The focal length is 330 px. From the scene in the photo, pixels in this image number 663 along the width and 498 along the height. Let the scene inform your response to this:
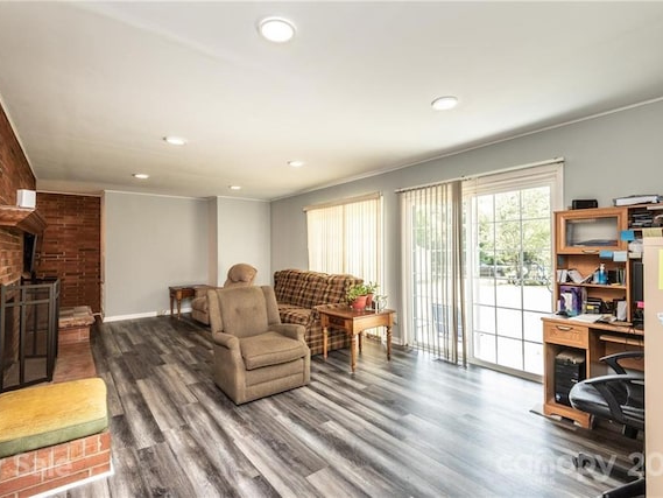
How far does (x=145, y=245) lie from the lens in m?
6.38

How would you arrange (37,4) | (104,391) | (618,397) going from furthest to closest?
(104,391) → (618,397) → (37,4)

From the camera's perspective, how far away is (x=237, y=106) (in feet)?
8.40

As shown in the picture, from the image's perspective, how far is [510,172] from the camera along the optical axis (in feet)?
11.2

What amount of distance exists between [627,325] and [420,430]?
165cm

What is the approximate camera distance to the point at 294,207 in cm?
674

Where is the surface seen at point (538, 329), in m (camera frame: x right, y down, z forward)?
(2.07, 0.80, 3.32)

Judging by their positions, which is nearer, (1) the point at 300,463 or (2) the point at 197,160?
(1) the point at 300,463

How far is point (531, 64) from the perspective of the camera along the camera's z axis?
205cm

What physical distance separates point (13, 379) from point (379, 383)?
319 centimetres

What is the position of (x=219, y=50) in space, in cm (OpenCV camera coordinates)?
(-62, -110, 183)

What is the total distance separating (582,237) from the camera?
2.91 meters

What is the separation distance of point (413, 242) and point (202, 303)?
380cm

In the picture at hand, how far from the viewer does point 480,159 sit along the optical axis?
3.65m

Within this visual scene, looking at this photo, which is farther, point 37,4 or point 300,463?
point 300,463

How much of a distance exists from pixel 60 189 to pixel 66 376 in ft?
14.7

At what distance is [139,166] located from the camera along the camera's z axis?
4309 mm

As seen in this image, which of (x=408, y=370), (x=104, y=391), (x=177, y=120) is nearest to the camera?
(x=104, y=391)

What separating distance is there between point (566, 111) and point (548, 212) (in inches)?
36.5

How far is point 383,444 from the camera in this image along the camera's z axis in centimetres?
227

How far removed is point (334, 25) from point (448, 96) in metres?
1.18

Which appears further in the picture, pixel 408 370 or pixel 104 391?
pixel 408 370

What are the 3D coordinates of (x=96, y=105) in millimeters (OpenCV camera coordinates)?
(-1792, -1091, 2494)
